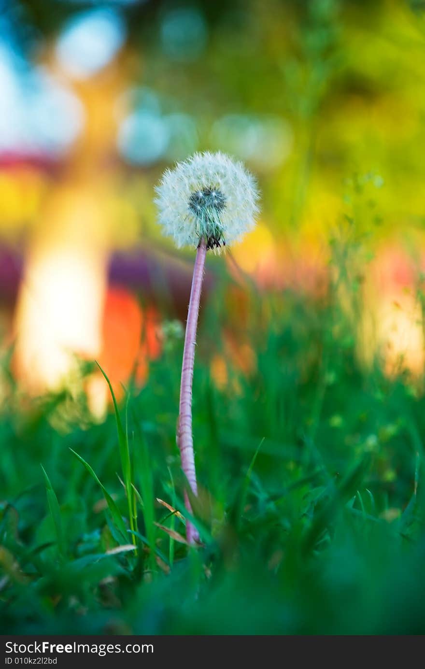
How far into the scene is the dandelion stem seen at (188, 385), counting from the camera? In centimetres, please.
The depth is 34.8 centimetres.
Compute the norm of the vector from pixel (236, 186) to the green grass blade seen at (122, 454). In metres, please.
My estimate is 0.121 metres.
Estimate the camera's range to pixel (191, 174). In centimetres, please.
Maybe 36.8 centimetres.
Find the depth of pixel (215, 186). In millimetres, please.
Estimated at 368 millimetres.
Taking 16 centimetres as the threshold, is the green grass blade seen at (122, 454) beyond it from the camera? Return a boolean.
True
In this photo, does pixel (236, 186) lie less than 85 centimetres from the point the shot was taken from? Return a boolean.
True
